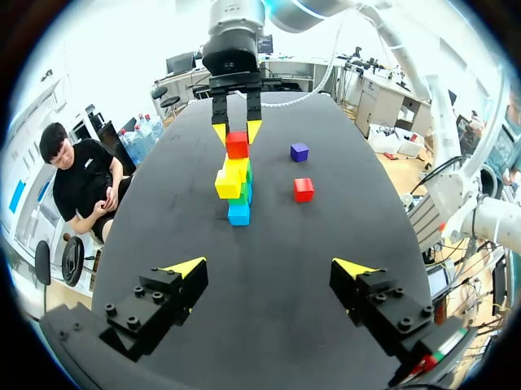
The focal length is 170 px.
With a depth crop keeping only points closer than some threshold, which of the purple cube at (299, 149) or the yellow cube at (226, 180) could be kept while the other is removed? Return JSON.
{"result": "the yellow cube"}
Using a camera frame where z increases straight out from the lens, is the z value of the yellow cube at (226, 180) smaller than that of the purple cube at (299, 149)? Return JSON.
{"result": "yes"}
